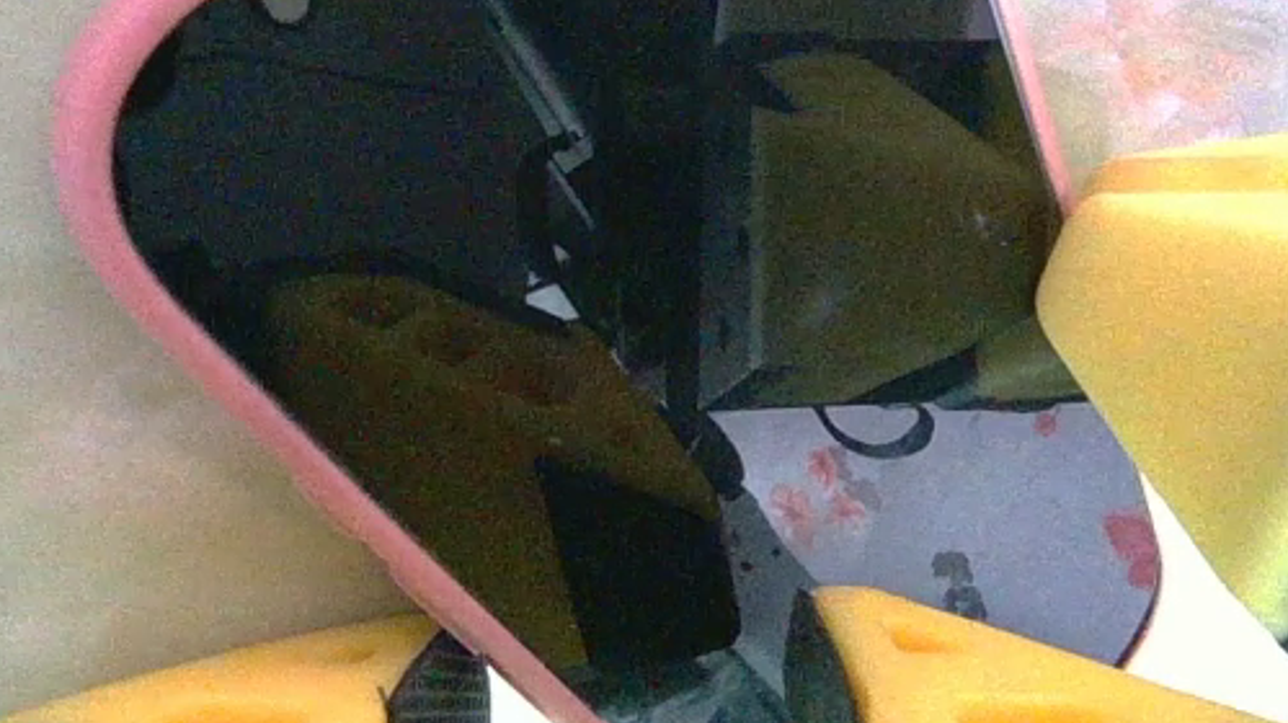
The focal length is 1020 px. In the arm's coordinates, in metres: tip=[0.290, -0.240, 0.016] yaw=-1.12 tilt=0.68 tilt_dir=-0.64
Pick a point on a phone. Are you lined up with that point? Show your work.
Phone: at (574, 120)
Going straight down, the gripper lands at: (628, 572)
Error right in the image ≈ -0.008 m
Error up in the image ≈ 0.043 m
Image right, in the arm's axes = (cos(yaw), sin(yaw)) = (cos(-1.12), sin(-1.12)) = (0.436, -0.900)
Image up, in the arm's axes = (-sin(yaw), cos(yaw)) = (0.900, 0.436)
Move = error right · image right + error up · image up = -0.008 · (0.436, -0.900) + 0.043 · (0.900, 0.436) = (0.035, 0.026) m
Target = tip + move = (0.290, -0.240) + (0.035, 0.026) = (0.325, -0.214) m
Distance to move = √(0.035² + 0.026²) = 0.044 m
Lined up (within 0.02 m)? 0.044 ≥ 0.02, so no
